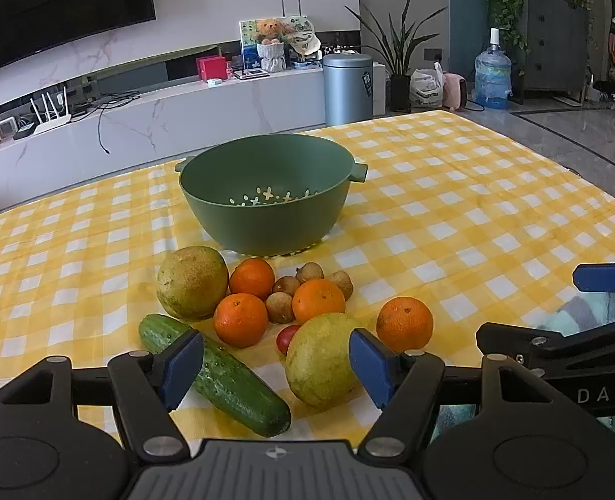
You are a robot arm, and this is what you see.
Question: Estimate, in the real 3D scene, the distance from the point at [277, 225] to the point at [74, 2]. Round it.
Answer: 6 feet

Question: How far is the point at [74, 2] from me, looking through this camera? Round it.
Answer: 4 feet

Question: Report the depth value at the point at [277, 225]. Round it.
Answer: 1 foot

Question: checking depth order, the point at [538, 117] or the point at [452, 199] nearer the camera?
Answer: the point at [452, 199]

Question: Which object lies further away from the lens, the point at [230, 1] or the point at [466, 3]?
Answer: the point at [466, 3]

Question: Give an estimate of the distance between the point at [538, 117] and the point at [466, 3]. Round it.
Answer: 3 feet

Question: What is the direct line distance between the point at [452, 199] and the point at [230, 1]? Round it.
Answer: 6 feet

